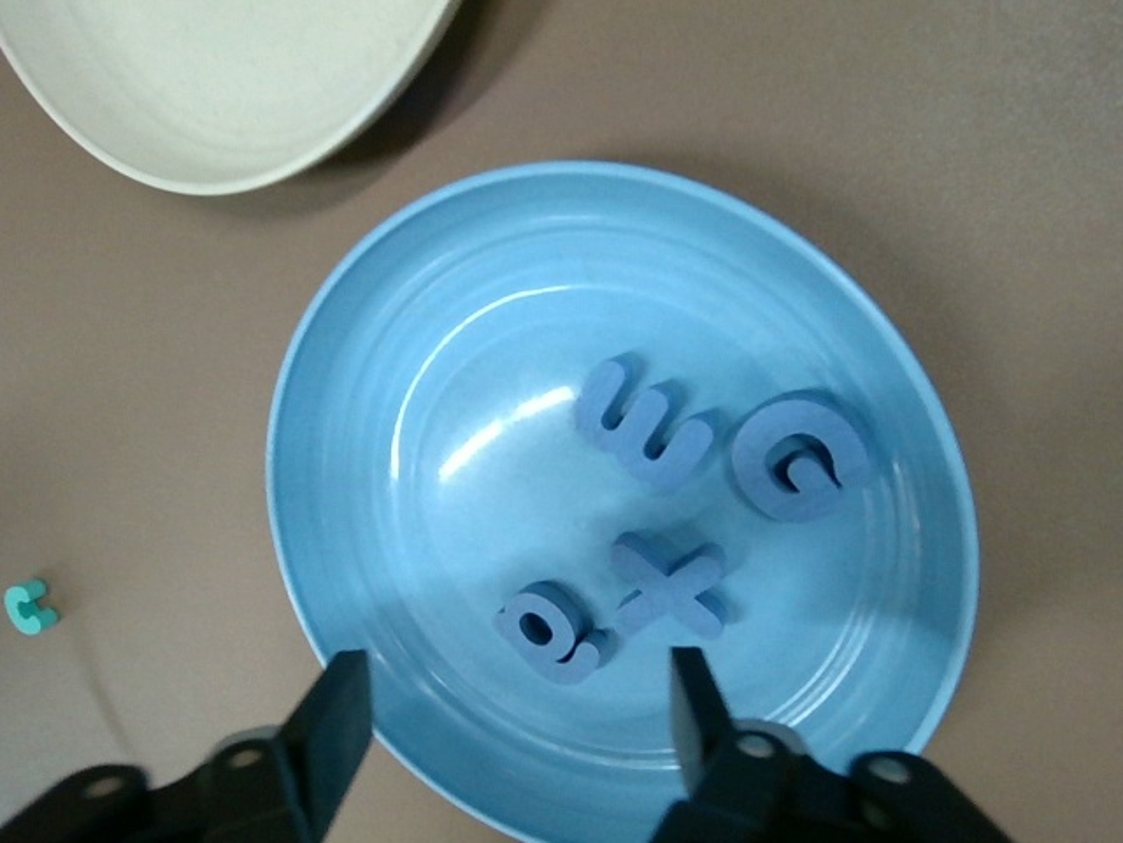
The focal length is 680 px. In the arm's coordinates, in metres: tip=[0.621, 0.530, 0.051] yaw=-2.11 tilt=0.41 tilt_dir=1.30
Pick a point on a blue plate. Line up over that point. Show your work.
Blue plate: at (439, 483)
Where the gripper would land: (589, 587)
Error right in the image: about -0.051 m
Error up in the image: about 0.028 m
Image right, in the arm's axes = (cos(yaw), sin(yaw)) = (cos(-2.11), sin(-2.11)) = (-0.513, -0.858)
Image up, in the arm's axes = (-sin(yaw), cos(yaw)) = (0.858, -0.513)
Move = error right * image right + error up * image up = -0.051 * (-0.513, -0.858) + 0.028 * (0.858, -0.513) = (0.050, 0.029) m
Goal = tip + move = (0.621, 0.530) + (0.050, 0.029) = (0.671, 0.559) m
Length of the move = sqrt(0.050^2 + 0.029^2) = 0.058 m
Lined up already (within 0.02 m)? 0.058 >= 0.02, so no
